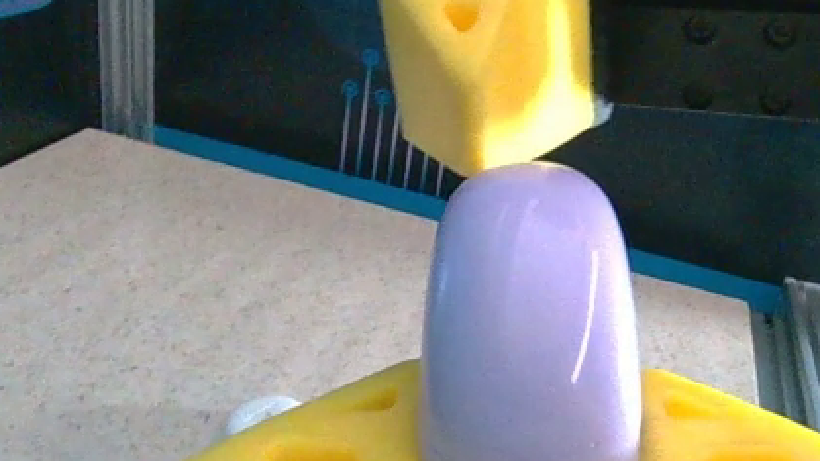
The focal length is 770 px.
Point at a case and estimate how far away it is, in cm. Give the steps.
Location: (528, 350)
Endpoints: (420, 383), (640, 383)
Span in the image = 640 - 420 = 220 px
True span ~ 1.9 cm
Distance = focal length * true span / span in the image = 770 * 1.9 / 220 = 6.7 cm
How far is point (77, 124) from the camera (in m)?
0.80
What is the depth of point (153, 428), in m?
0.46
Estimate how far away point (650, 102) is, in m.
0.17
